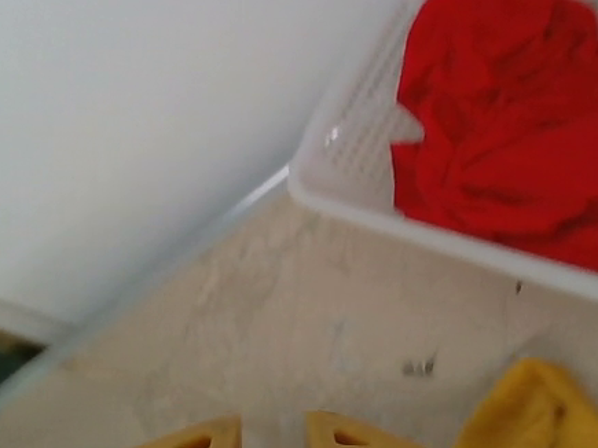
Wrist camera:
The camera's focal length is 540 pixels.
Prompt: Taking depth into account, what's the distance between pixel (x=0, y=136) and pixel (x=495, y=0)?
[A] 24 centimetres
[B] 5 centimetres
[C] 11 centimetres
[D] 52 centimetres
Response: [D] 52 centimetres

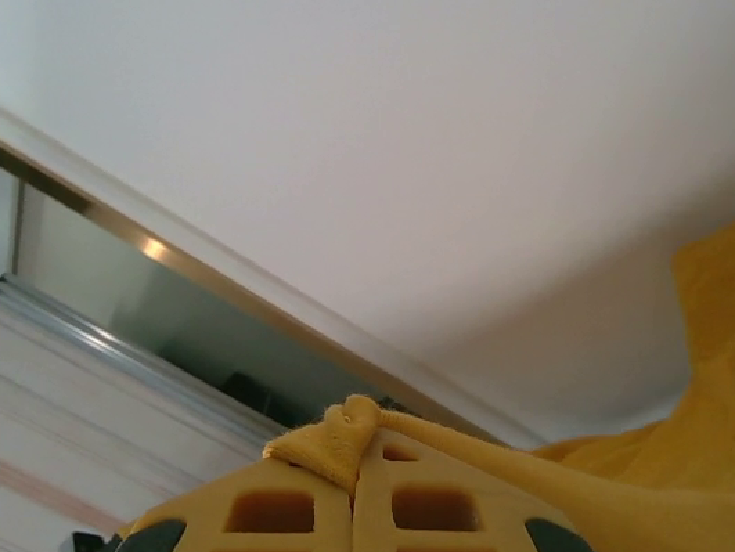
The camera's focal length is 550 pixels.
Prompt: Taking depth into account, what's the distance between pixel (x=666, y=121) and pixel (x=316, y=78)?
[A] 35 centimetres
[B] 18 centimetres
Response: [A] 35 centimetres

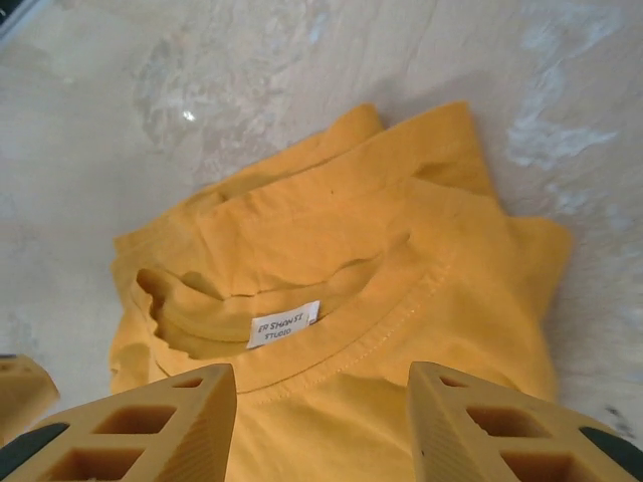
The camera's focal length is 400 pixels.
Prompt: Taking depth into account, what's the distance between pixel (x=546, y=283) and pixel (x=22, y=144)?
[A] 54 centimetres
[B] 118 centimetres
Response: [A] 54 centimetres

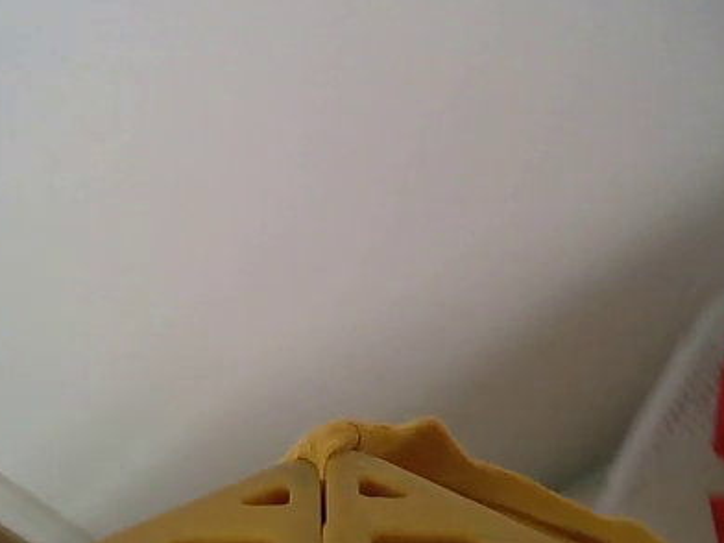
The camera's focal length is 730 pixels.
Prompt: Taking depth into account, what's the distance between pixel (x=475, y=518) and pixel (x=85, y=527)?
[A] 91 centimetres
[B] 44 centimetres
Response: [A] 91 centimetres

